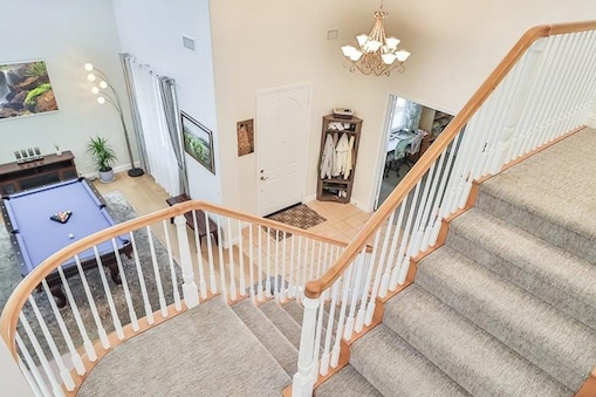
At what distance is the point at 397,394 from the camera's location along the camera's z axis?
206 centimetres

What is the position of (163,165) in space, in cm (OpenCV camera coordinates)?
(-231, -55, 685)

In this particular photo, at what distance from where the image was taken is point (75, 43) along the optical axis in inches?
249

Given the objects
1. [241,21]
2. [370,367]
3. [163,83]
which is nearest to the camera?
[370,367]

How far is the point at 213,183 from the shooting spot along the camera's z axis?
5636mm

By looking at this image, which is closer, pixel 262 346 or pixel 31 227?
pixel 262 346

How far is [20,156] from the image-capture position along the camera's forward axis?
21.1 feet

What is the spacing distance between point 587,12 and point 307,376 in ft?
13.2

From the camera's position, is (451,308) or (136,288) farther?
(136,288)

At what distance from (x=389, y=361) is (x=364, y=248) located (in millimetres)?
690

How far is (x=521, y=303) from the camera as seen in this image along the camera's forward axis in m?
2.10

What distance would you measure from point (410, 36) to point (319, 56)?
122cm

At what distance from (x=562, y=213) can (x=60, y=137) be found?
282 inches

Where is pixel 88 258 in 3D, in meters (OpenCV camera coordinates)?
(-2.38, 0.68, 4.47)

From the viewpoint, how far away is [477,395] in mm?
1966

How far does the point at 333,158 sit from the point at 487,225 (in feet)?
13.6

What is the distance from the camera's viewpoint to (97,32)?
644 centimetres

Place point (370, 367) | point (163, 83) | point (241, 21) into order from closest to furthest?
1. point (370, 367)
2. point (241, 21)
3. point (163, 83)

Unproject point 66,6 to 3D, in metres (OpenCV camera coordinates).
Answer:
(-3.45, -2.85, 6.06)

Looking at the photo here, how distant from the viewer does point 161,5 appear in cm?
522

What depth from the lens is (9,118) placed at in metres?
6.19

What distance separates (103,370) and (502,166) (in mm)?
2841

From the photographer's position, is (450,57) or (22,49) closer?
(450,57)
